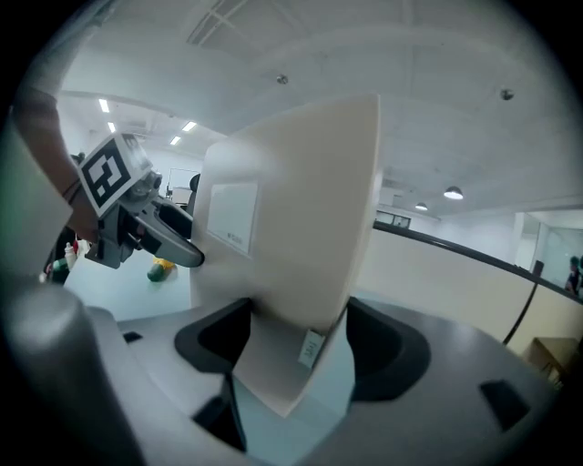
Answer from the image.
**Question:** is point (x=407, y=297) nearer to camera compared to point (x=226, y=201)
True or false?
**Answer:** false

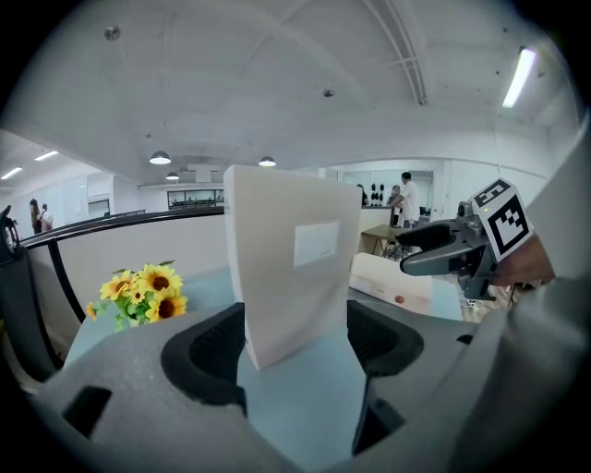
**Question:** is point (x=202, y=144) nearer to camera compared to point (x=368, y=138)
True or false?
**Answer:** false

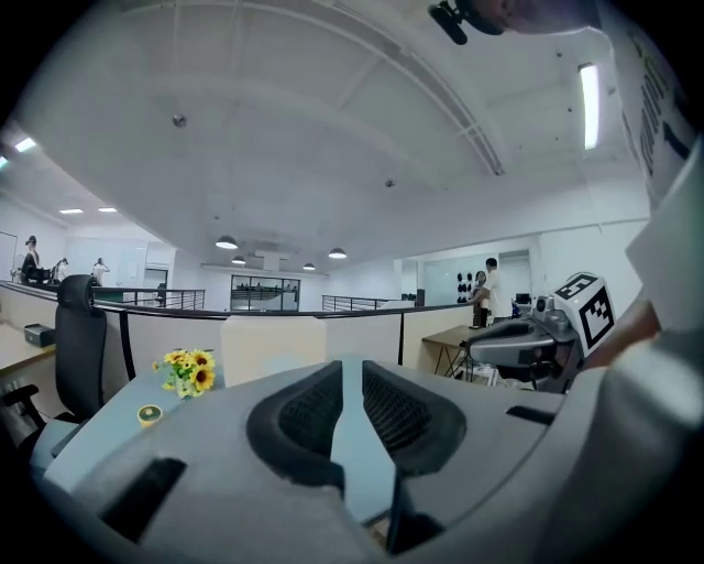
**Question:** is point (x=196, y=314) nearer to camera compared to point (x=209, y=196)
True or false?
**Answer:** true

